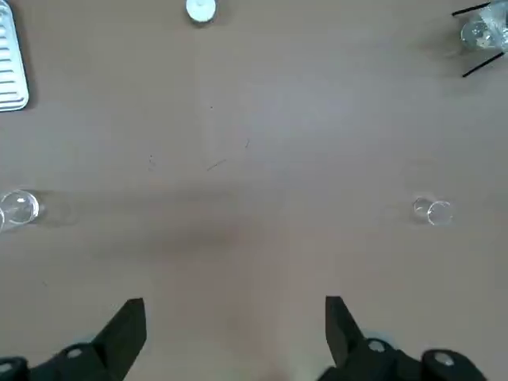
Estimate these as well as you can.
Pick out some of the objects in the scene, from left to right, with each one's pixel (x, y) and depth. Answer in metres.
1. small clear glass: [18, 208]; 0.622 m
2. small clear glass: [438, 212]; 0.612 m

